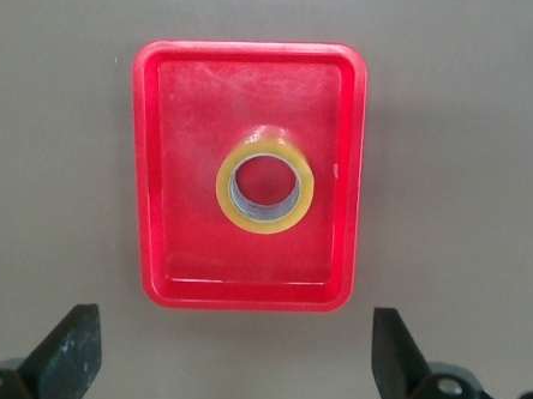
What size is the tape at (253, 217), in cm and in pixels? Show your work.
Real size ≈ 11.6 cm
Opposite edges: (265, 135), (265, 234)
Size in pixels = 234 - 135 = 99 px
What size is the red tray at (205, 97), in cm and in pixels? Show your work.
Real size ≈ 32.8 cm
Opposite edges: (245, 308), (249, 44)
Size in pixels = √((249 - 245)² + (308 - 44)²) = 264 px
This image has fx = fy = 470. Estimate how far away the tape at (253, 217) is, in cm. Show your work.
Depth = focal length × real size / size in pixels = 470 × 11.6 / 99 = 55.1 cm
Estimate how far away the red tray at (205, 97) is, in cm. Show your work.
Depth = focal length × real size / size in pixels = 470 × 32.8 / 264 = 58.4 cm
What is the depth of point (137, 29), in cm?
54.5
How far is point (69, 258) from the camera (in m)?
0.61
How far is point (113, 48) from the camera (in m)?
0.55
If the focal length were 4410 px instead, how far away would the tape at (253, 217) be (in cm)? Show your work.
Depth = focal length × real size / size in pixels = 4410 × 11.6 / 99 = 516.7 cm
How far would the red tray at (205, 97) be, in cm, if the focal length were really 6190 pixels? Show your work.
Depth = focal length × real size / size in pixels = 6190 × 32.8 / 264 = 769.1 cm
